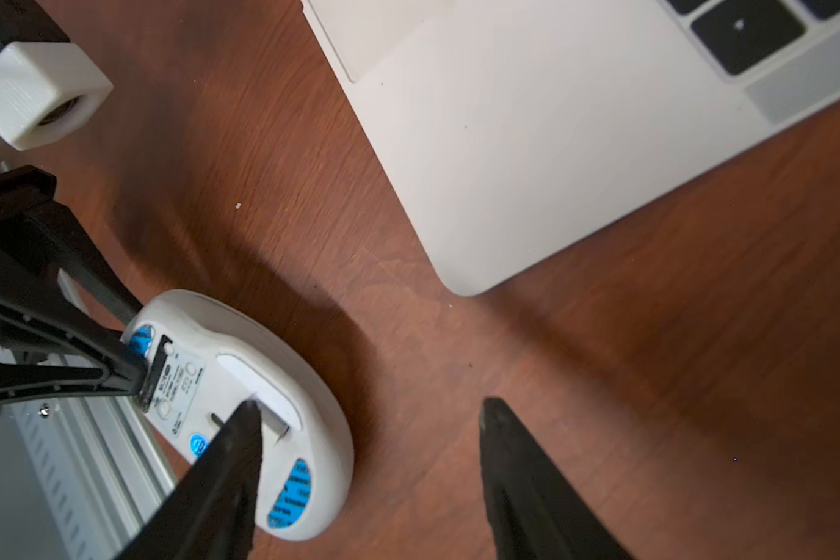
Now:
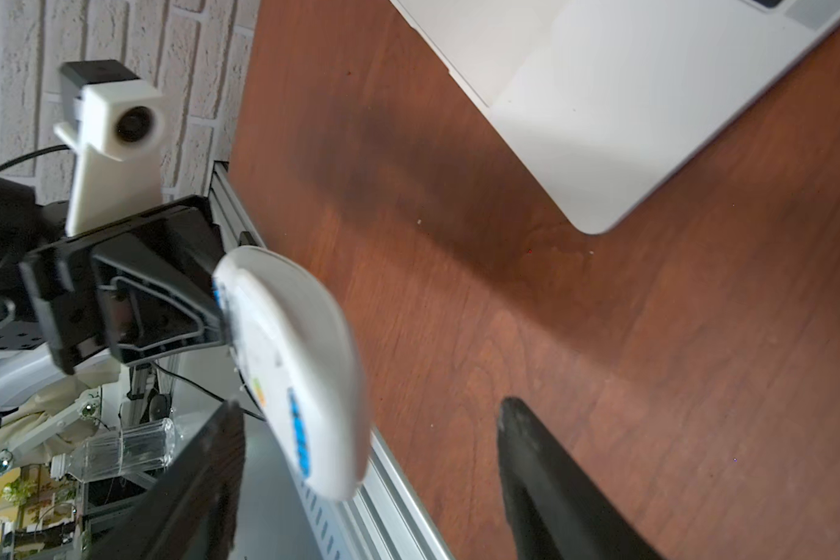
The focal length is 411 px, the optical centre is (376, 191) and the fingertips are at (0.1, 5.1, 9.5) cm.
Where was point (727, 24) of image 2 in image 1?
[677, 80]
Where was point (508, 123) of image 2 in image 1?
[374, 112]
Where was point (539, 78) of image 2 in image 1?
[426, 66]
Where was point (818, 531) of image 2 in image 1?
out of view
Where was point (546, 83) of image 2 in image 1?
[433, 76]
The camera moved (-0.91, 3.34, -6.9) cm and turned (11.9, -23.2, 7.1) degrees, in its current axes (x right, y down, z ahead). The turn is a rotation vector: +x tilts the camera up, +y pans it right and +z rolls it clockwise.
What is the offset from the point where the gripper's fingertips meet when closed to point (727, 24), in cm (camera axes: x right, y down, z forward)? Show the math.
In image 1: (677, 80)
Lens distortion: small
With the camera's turn undone = (677, 80) rotated by (-11.9, 23.2, -7.1) degrees = (1008, 68)
Parallax in x = 1008 - 727 = 281 px
Pixels from centre = 1008 - 376 = 632 px
Depth = (focal length × move right - pixels from centre × move ahead) / parallax = (411 × (-0.91) - 632 × (-6.9)) / 281 = (-374.01 - (-4360.8)) / 281 = 3986.79 / 281 = 14.2 cm
Right of the camera ≈ 12.2 cm
Down from the camera ≈ -5.4 cm
Offset = (right, down, depth) - fingertips = (12.2, -5.4, 14.2) - (0.1, 5.1, 9.5) = (12.1, -10.5, 4.7) cm
Between the fingers? no
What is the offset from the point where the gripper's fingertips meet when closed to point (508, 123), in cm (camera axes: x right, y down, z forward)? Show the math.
In image 1: (374, 112)
Lens distortion: small
With the camera's turn undone = (374, 112) rotated by (-11.9, 23.2, -7.1) degrees = (543, 186)
Parallax in y = 186 - 123 = 63 px
Pixels from centre = 186 - 191 = -5 px
Depth = (focal length × move down - pixels from centre × move ahead) / parallax = (411 × 3.34 - (-5) × (-6.9)) / 63 = (1372.74 - 34.5) / 63 = 1338.24 / 63 = 21.2 cm
Right of the camera ≈ 6.9 cm
Down from the camera ≈ -3.3 cm
Offset = (right, down, depth) - fingertips = (6.9, -3.3, 21.2) - (0.1, 5.1, 9.5) = (6.8, -8.4, 11.7) cm
Between the fingers? no
